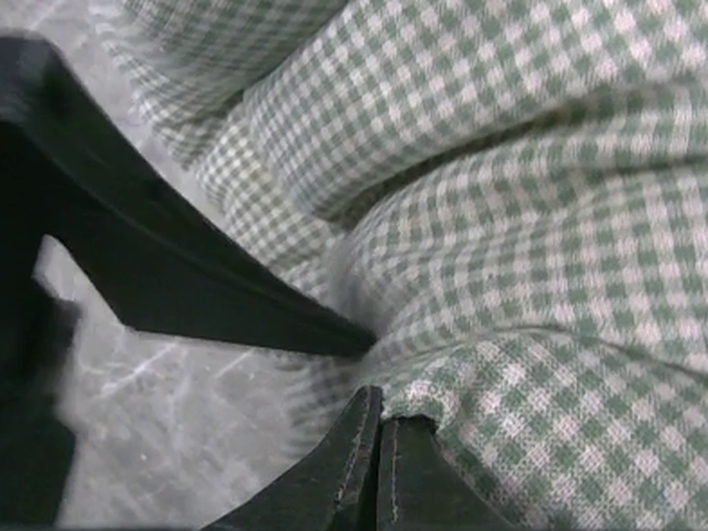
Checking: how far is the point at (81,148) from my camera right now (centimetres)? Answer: 15.6 centimetres
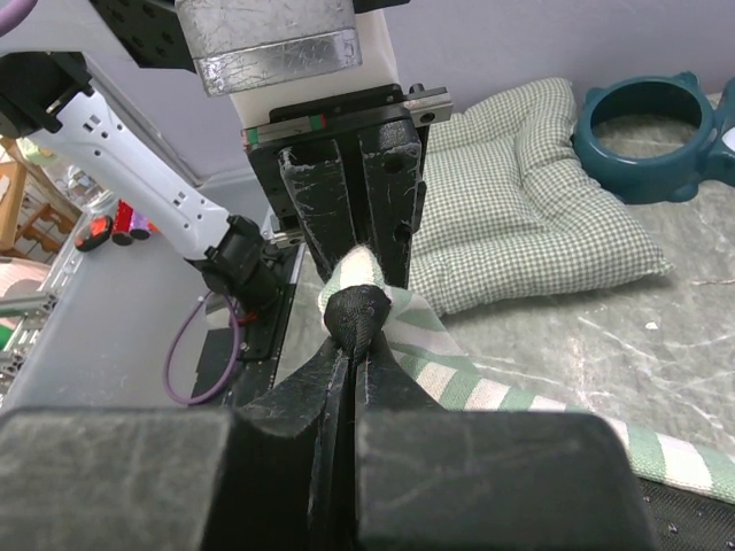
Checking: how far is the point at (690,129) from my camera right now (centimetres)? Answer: 56.8 centimetres
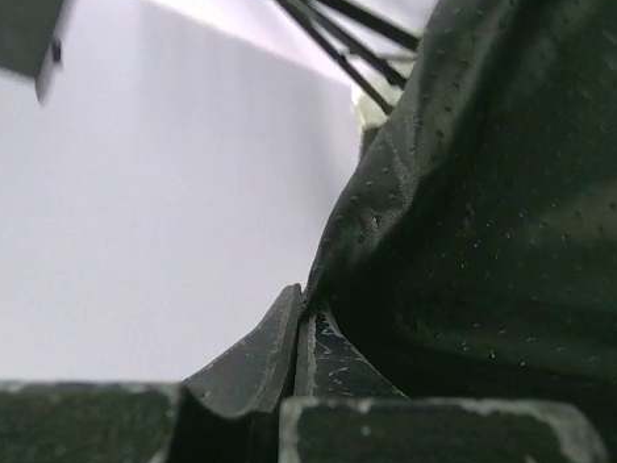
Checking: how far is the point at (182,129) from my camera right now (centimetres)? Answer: 68.7 centimetres
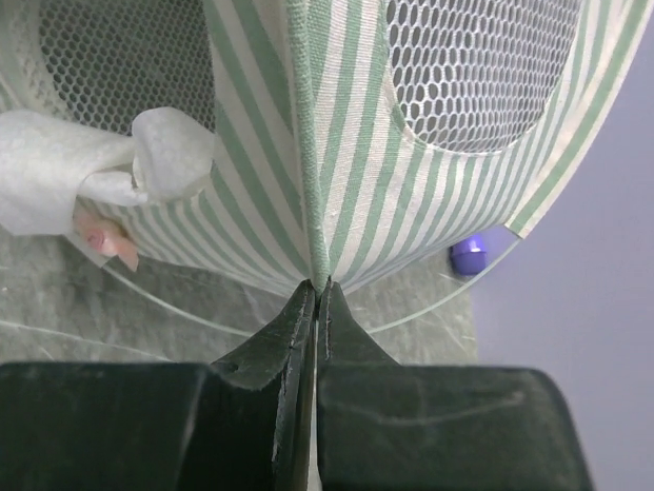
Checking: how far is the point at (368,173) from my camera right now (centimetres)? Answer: 15.0 centimetres
